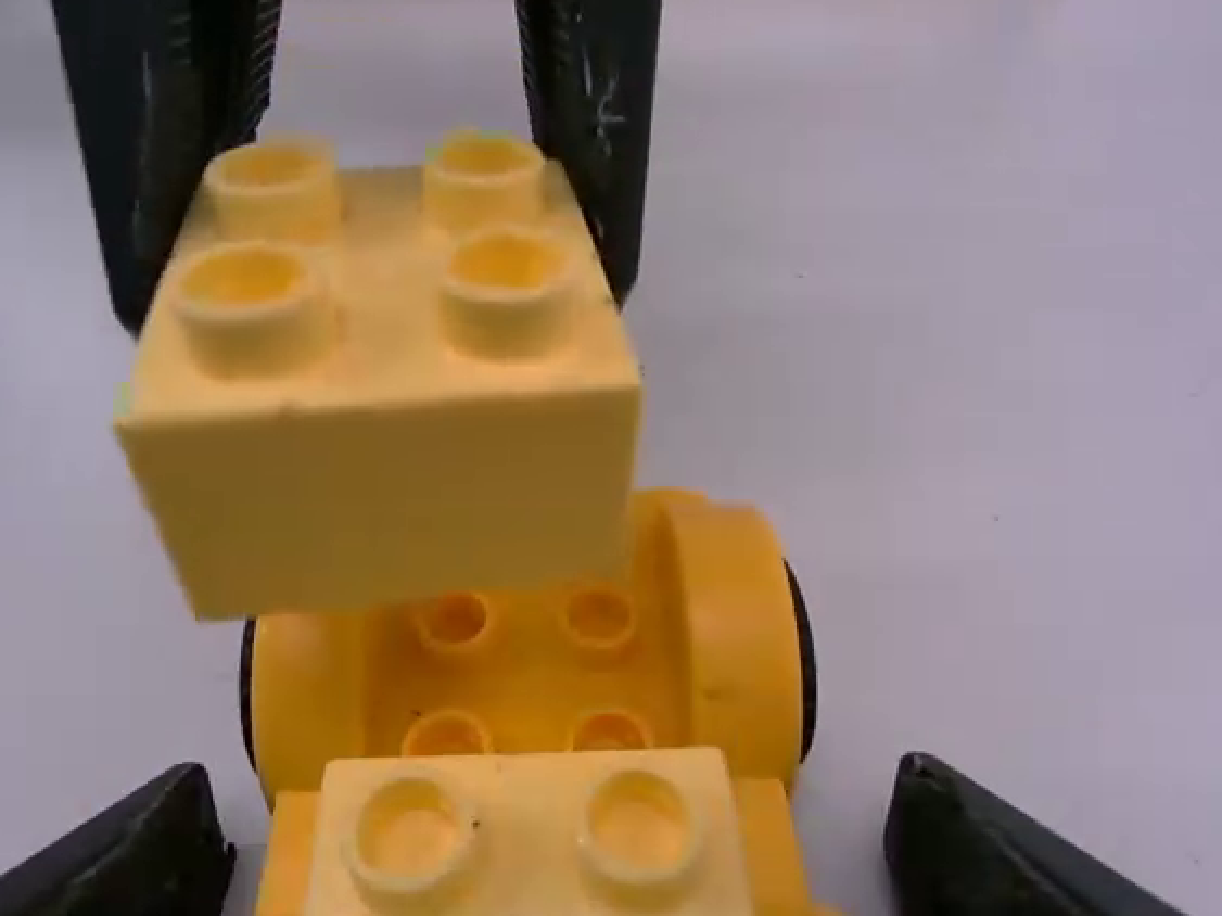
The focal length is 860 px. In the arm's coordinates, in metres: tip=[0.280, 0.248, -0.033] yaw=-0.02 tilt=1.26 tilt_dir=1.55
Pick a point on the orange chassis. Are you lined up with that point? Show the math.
Orange chassis: pixel (728, 639)
Going straight down, the gripper lands at: (555, 808)
Offset right in the image ≈ 0.017 m
Offset up in the image ≈ 0.007 m
Image right, in the arm's axes = (cos(yaw), sin(yaw)) = (cos(-0.02), sin(-0.02)) = (1.000, -0.020)
Image up, in the arm's axes = (-sin(yaw), cos(yaw)) = (0.020, 1.000)
Move = offset right · image right + offset up · image up = 0.017 · (1.000, -0.020) + 0.007 · (0.020, 1.000) = (0.017, 0.007) m
Goal = tip + move = (0.280, 0.248) + (0.017, 0.007) = (0.297, 0.255) m
Length of the move = √(0.017² + 0.007²) = 0.018 m
Lined up (within 0.02 m)? 0.018 < 0.02, so yes
